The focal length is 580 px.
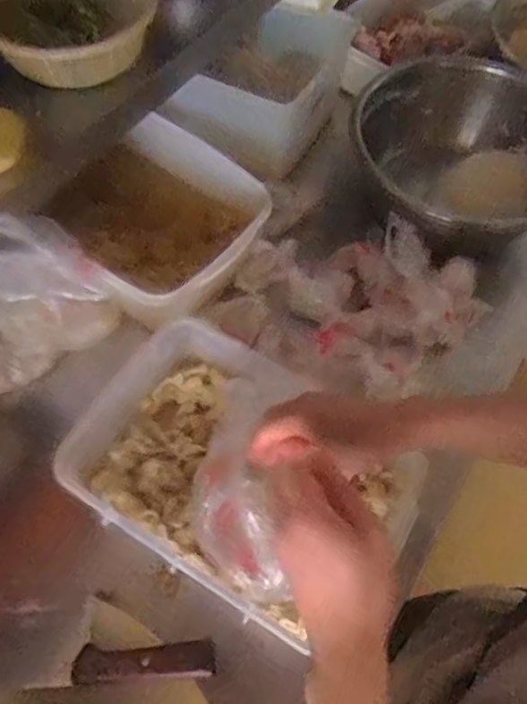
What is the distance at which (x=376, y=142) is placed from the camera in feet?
2.961

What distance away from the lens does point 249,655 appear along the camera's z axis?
629 millimetres

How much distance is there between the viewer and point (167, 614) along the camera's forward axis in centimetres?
63.1

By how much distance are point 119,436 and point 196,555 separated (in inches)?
6.28

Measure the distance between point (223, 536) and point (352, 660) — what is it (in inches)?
6.61

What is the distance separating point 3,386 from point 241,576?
364mm

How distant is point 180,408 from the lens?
26.26 inches

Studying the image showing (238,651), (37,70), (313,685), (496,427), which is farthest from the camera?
(238,651)

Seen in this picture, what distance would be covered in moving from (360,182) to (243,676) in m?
0.594

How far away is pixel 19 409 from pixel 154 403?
0.229m

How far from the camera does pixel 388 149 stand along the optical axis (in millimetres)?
904

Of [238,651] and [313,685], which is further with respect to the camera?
[238,651]

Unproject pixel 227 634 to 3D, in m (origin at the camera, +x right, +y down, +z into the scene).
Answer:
(-0.039, 0.302, 0.635)

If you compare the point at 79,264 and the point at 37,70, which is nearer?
the point at 37,70

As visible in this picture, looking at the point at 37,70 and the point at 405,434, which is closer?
the point at 405,434

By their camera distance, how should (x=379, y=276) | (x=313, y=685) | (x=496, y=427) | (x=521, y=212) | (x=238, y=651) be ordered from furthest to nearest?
(x=521, y=212) > (x=379, y=276) > (x=238, y=651) > (x=496, y=427) > (x=313, y=685)

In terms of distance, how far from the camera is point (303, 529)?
0.388 metres

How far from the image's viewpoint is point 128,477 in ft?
2.054

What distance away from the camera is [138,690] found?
1.655ft

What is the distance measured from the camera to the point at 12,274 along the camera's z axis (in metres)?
0.563

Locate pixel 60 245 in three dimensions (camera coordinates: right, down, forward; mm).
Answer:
(-221, -117, 633)

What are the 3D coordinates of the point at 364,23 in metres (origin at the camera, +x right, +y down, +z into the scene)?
(0.164, -0.532, 0.932)

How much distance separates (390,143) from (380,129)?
3.2 cm
